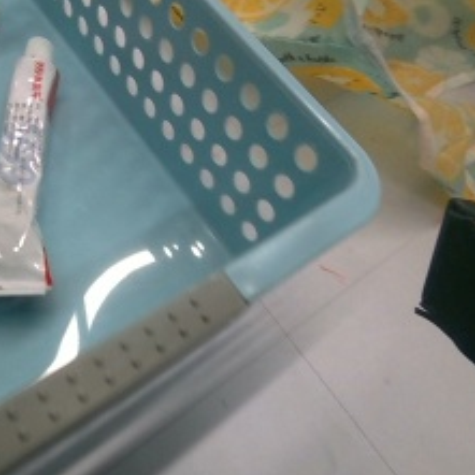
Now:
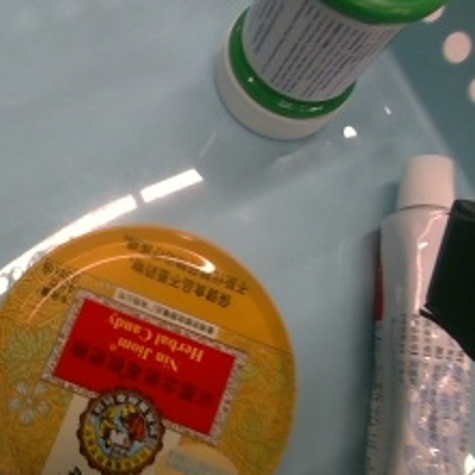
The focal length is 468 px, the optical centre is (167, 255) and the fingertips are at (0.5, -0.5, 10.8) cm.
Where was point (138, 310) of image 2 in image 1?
out of view
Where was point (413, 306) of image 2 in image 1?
[11, 100]
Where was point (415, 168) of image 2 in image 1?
[30, 42]
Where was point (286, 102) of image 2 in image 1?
out of view
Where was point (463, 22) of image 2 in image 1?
out of view
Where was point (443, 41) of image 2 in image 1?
out of view
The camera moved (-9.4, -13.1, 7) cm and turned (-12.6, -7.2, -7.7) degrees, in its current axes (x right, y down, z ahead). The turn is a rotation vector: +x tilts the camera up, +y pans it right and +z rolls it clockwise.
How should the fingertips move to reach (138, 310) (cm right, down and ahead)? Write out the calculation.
Same point in image 1: out of view, so can't triangulate
Depth ≈ 10.5 cm
Right of the camera = (x − centre x) × depth / focal length = (138 − 167) × 10.5 / 468 = -0.7 cm
Down from the camera = (y − centre y) × depth / focal length = (310 − 255) × 10.5 / 468 = 1.2 cm
From the fingertips = (right, down, depth) − fingertips = (-0.7, 1.2, 10.5) − (0.5, -0.5, 10.8) = (-1.2, 1.7, -0.3) cm
Between the fingers? maybe
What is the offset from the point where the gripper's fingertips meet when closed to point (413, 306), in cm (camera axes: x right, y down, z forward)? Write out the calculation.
Same point in image 1: (11, 100)
Lens distortion: small
With the camera's turn undone = (11, 100) rotated by (12.6, 7.2, 7.7) degrees = (92, -36)
Disparity in y = -36 − 306 = -342 px
Pixels from centre = -36 − 255 = -291 px
Depth = (focal length × move down − pixels from centre × move ahead) / disparity = (468 × (-13.1) − (-291) × 7) / (-342) = (-6130.8 − (-2037)) / (-342) = -4093.8 / (-342) = 12.0 cm
Right of the camera = (x − centre x) × depth / focal length = (413 − 167) × 12.0 / 468 = 6.3 cm
Down from the camera = (y − centre y) × depth / focal length = (306 − 255) × 12.0 / 468 = 1.3 cm
From the fingertips = (right, down, depth) − fingertips = (6.3, 1.3, 12.0) − (0.5, -0.5, 10.8) = (5.8, 1.8, 1.2) cm
Between the fingers? no
